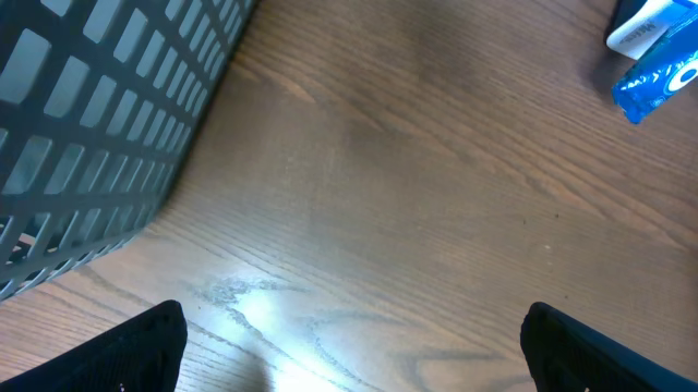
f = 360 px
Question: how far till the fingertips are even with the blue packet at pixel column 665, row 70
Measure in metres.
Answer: Around 0.25 m forward.

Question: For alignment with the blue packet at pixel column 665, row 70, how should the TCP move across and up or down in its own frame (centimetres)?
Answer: Go 27 cm to the right and 4 cm up.

